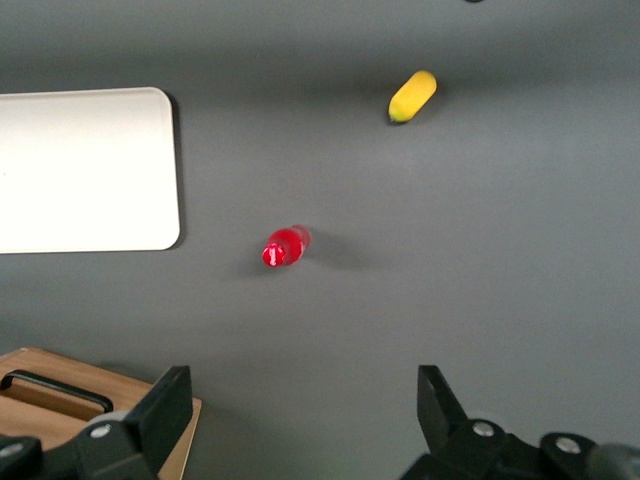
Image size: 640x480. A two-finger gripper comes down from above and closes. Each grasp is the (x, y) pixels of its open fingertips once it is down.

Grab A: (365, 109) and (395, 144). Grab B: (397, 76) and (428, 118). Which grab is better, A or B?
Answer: B

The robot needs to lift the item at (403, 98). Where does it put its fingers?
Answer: [[396, 85], [425, 112]]

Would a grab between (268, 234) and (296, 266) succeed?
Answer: Yes

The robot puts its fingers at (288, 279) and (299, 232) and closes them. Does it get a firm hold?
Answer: No

